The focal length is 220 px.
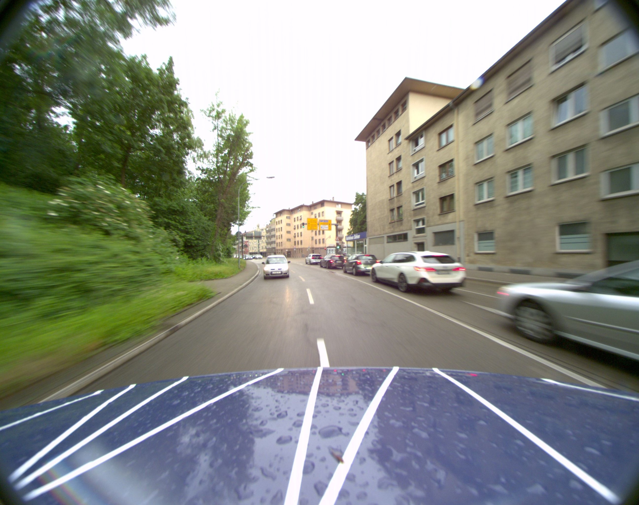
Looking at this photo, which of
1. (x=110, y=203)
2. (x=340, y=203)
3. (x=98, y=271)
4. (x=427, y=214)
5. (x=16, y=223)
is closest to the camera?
(x=98, y=271)

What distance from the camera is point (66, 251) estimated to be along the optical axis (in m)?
4.85

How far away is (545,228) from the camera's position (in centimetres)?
1177

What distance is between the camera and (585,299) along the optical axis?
9.52 ft

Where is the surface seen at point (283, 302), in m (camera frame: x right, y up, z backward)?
(-1.32, -1.66, -7.86)

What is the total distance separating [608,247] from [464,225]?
25.2 ft

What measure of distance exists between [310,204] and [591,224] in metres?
70.0

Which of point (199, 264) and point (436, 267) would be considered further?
point (199, 264)

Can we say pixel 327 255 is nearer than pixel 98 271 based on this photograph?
No

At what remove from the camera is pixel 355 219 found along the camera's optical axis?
153 ft

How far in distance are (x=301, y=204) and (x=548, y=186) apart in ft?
225

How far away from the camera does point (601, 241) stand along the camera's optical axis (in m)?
9.78

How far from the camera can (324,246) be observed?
235 feet

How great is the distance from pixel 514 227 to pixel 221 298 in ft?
53.5

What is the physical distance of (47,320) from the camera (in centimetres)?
373

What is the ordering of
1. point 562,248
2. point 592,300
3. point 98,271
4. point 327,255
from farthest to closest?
point 327,255
point 562,248
point 98,271
point 592,300

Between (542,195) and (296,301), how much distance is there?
46.2 ft

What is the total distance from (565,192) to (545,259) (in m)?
3.39

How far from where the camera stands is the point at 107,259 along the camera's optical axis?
5.58m

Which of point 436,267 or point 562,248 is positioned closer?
point 436,267

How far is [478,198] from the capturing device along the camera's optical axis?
1583 centimetres

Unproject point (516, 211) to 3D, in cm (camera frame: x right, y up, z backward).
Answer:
(1151, 256, -1318)

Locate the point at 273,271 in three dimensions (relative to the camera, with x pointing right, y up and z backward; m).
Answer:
(-3.01, -1.05, -14.26)
